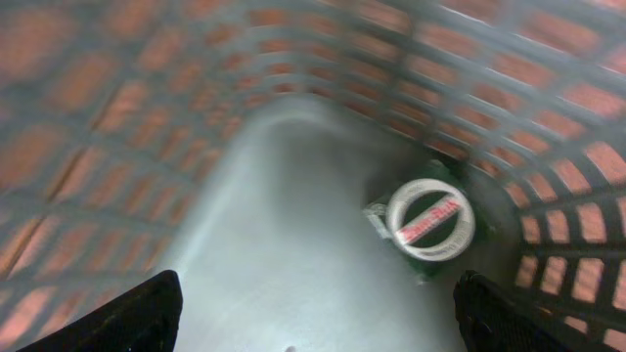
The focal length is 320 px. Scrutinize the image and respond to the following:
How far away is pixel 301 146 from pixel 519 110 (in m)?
0.154

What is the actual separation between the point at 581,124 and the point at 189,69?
20.9 cm

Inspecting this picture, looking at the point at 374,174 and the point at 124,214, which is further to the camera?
the point at 374,174

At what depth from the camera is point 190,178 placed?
0.757 ft

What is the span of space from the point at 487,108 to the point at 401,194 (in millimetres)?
85

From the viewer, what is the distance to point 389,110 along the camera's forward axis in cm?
22.9

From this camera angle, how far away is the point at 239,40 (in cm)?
20.1

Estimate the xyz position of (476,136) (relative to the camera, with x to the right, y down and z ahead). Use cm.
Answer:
(10.4, -2.6, 20.3)

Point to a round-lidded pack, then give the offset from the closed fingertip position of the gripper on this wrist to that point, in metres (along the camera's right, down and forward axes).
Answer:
(429, 217), offset (0.085, -0.004, 0.136)

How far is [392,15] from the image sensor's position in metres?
0.158

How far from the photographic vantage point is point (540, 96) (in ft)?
0.500

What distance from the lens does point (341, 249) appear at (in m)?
0.240

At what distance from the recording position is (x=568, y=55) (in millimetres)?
128

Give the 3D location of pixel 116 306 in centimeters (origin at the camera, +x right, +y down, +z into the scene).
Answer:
(-4.5, 2.9, 7.1)

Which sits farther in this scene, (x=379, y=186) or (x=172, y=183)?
(x=379, y=186)

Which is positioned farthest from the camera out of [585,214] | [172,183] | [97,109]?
[172,183]

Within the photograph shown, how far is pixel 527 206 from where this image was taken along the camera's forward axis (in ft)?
0.715

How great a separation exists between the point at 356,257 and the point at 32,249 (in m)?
0.189
